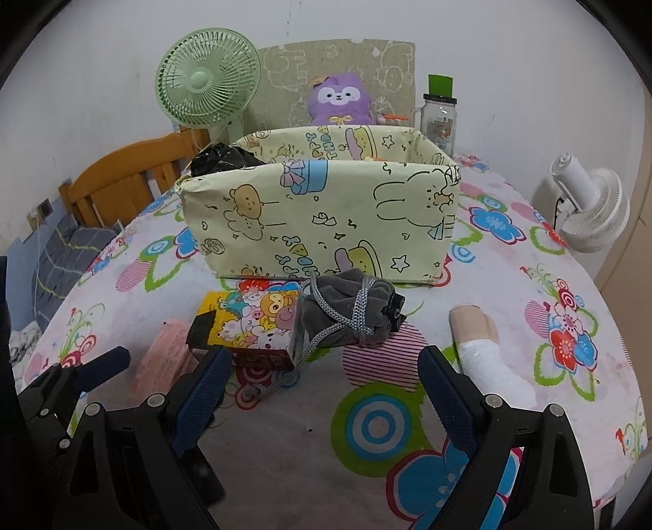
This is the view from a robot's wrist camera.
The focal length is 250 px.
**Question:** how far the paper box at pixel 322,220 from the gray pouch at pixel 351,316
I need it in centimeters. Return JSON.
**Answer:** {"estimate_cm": 6.3}

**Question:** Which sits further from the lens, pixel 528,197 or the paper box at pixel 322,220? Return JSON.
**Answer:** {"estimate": "pixel 528,197"}

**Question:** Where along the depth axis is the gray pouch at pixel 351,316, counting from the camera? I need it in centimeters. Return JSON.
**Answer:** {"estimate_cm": 14.2}

